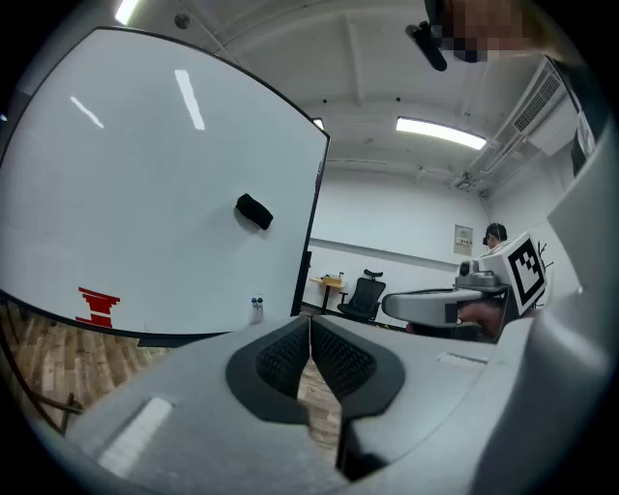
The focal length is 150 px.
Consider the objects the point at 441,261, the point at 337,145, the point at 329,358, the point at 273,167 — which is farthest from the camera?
the point at 337,145

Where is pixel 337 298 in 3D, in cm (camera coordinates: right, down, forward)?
(55.8, 108.2, 287.6)

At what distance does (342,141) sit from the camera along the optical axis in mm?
2784

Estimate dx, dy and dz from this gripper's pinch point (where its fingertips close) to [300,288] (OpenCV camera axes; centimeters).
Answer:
(-4.9, 12.8, 49.3)

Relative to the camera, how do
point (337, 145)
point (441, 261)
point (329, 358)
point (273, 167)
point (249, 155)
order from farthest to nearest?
point (337, 145), point (441, 261), point (273, 167), point (249, 155), point (329, 358)

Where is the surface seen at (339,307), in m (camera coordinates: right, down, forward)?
(0.498, 1.033, 2.285)

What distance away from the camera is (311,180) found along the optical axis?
599 millimetres

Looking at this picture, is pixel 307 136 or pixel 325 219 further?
pixel 325 219

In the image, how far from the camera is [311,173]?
1.952 feet

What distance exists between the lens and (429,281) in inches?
95.05

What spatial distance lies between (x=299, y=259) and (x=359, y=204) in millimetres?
3023

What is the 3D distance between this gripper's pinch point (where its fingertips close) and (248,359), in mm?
68

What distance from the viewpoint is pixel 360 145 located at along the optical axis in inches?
108.27

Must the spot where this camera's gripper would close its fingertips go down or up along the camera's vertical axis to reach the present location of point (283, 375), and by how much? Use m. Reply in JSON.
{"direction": "down", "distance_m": 0.025}

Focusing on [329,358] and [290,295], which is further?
[290,295]

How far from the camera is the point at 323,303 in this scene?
2.858 m

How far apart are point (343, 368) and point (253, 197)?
18.48 inches

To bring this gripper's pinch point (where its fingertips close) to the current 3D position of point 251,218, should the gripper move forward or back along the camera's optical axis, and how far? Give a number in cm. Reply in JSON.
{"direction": "forward", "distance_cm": 29.6}

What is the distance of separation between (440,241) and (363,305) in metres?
2.123

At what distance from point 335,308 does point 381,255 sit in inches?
57.86

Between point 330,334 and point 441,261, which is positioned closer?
point 330,334

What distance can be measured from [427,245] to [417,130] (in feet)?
7.165

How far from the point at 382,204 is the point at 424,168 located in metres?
1.192

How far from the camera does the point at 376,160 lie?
2730mm

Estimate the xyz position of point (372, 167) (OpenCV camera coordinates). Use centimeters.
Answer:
(145.9, -181.6, 299.7)

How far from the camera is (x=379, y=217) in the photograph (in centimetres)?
298.4

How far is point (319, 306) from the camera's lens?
2970 mm
